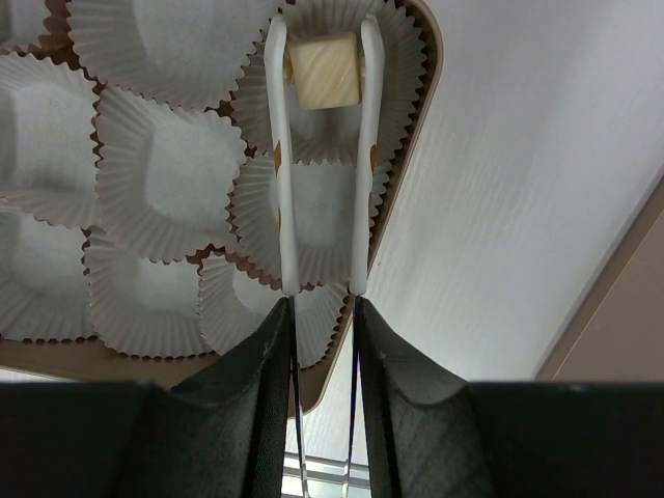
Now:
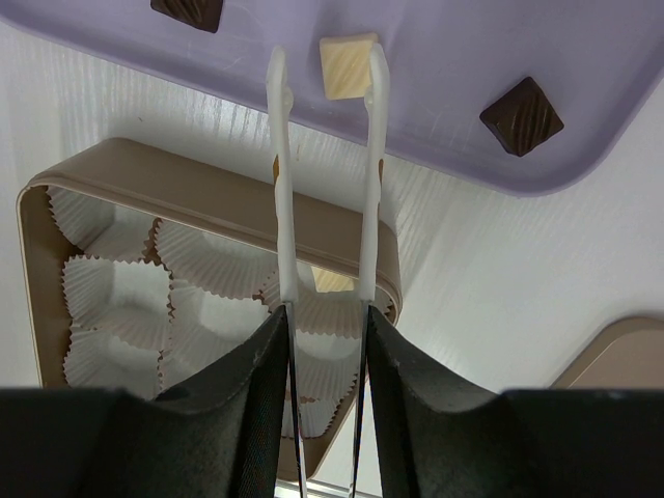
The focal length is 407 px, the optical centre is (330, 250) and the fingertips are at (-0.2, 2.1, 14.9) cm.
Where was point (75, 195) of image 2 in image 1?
out of view
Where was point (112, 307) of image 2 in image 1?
[16, 187]
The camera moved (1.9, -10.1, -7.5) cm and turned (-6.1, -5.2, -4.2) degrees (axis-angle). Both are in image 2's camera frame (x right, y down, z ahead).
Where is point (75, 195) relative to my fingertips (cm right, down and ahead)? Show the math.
Match in image 1: out of view, so can't triangulate
Estimated depth ≈ 21.5 cm
Right of the camera = (x - centre x) × depth / focal length = (75 - 330) × 21.5 / 407 = -13.5 cm
Down from the camera = (y - centre y) × depth / focal length = (195 - 250) × 21.5 / 407 = -2.9 cm
Offset = (right, down, depth) - fingertips = (-13.5, -2.9, 21.5) - (-0.2, 2.1, 14.9) = (-13.3, -5.0, 6.6) cm
Would closing now pinch that exact spot? no
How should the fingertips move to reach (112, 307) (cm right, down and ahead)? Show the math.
Match in image 1: (16, 187)
Lens distortion: small
With the camera's turn undone = (16, 187) rotated by (6.1, 5.2, 4.2) degrees = (71, 126)
Disparity in y = 126 - 307 = -181 px
Pixels from centre = 126 - 250 = -124 px
Depth = (focal length × move down - pixels from centre × move ahead) / disparity = (407 × (-10.1) - (-124) × (-7.5)) / (-181) = (-4110.7 - 930) / (-181) = -5040.7 / (-181) = 27.8 cm
Right of the camera ≈ -15.0 cm
Down from the camera ≈ 4.0 cm
Offset = (right, down, depth) - fingertips = (-15.0, 4.0, 27.8) - (-0.2, 2.1, 14.9) = (-14.8, 1.9, 12.9) cm
Would closing now pinch that exact spot? no
